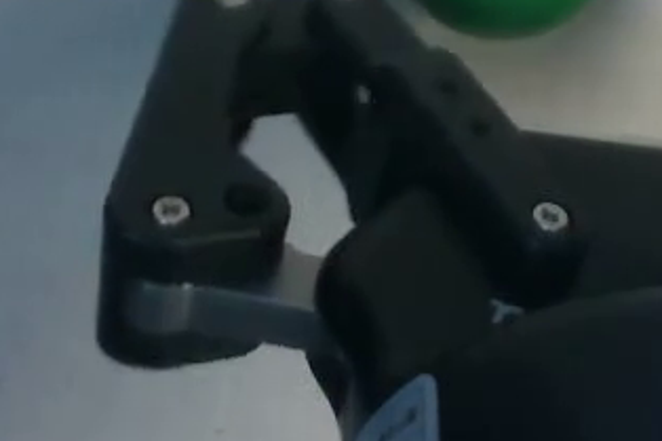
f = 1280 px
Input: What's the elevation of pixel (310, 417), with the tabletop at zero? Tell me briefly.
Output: Its height is 0.000 metres.
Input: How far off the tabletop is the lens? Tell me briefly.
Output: The camera is at 0.242 metres.
